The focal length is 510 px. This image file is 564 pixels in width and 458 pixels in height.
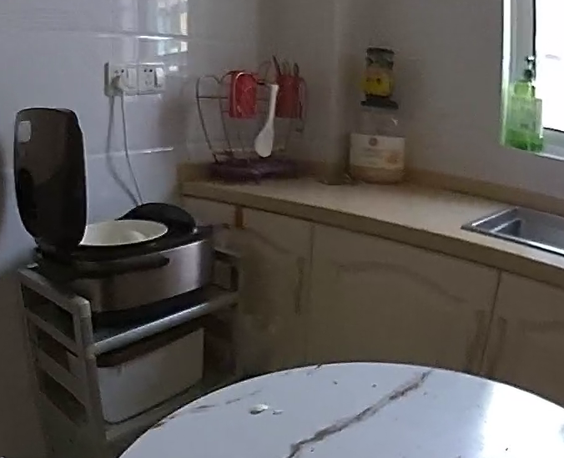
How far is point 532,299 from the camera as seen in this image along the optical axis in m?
1.001

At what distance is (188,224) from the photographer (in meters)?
1.329

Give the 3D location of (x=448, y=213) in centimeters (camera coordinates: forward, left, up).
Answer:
(133.0, -41.4, 4.6)

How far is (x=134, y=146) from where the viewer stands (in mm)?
1529

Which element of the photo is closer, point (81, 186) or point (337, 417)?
point (337, 417)

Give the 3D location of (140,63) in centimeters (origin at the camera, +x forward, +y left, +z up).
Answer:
(150.5, 39.4, 48.8)

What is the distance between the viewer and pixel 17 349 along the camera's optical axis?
4.400ft

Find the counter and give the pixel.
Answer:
[402,203]

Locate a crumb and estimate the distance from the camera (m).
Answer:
(258,410), 0.610 m

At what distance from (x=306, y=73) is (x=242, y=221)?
0.603m

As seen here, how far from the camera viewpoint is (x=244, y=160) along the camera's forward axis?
165.1 centimetres

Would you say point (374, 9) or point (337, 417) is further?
point (374, 9)

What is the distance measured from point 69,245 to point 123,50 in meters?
0.632

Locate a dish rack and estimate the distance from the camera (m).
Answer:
(252, 112), 1.609 m

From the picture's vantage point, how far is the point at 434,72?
5.513 ft

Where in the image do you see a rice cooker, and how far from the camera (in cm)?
(118, 245), 118.1 cm

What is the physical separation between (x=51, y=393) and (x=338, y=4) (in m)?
1.459

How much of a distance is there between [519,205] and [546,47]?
0.530m

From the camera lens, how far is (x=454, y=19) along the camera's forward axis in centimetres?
160.4

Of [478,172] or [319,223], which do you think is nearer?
[319,223]

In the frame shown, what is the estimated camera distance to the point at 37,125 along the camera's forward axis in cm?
114.2
